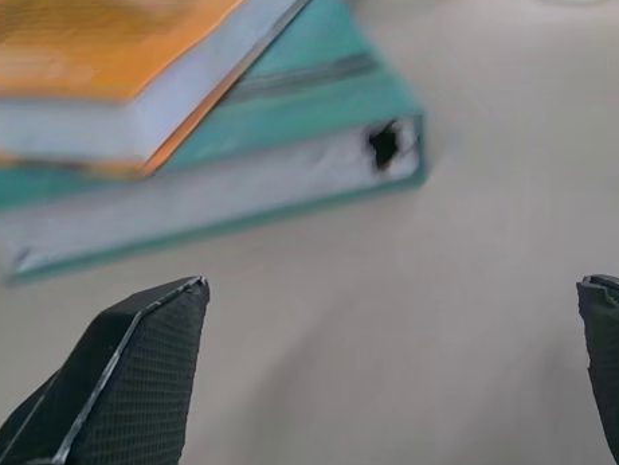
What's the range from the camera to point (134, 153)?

approx. 0.184m

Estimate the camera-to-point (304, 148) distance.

approx. 0.190m

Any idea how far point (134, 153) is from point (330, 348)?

approx. 0.096m

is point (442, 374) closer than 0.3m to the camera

yes

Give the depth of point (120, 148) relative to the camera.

approx. 0.185m

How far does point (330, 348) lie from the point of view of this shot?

approx. 0.143m

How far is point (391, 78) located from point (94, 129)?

approx. 0.111m

